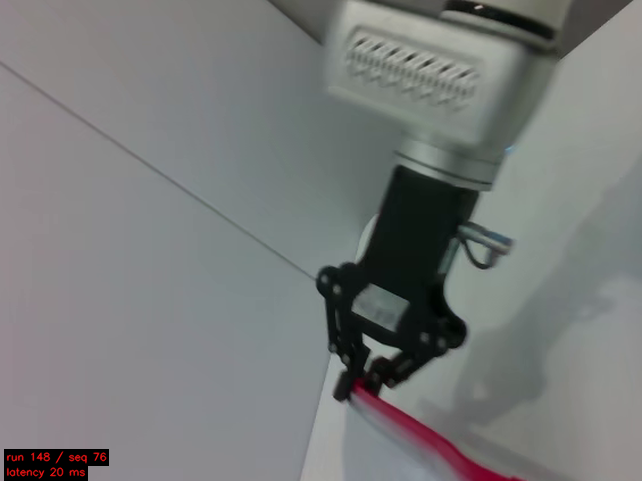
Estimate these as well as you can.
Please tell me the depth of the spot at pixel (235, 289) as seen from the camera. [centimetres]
69.1 centimetres.
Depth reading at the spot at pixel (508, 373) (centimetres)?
45.4 centimetres.
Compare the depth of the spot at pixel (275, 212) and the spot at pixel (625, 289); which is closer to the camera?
The spot at pixel (625, 289).
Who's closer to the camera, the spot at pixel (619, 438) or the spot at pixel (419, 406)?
The spot at pixel (619, 438).
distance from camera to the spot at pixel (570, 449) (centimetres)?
37.4 centimetres.
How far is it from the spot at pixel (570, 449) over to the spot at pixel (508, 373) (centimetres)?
8.5 centimetres.
